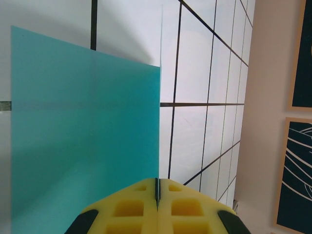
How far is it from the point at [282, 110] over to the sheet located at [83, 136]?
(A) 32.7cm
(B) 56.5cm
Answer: (B) 56.5cm
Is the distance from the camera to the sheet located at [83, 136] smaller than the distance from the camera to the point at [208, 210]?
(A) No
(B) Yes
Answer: (A) No
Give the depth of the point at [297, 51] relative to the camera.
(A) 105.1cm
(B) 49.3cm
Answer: (B) 49.3cm
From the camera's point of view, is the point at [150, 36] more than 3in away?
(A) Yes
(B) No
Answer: (A) Yes
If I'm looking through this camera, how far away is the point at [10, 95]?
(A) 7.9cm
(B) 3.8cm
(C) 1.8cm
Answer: (A) 7.9cm
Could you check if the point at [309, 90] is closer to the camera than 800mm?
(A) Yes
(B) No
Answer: (A) Yes
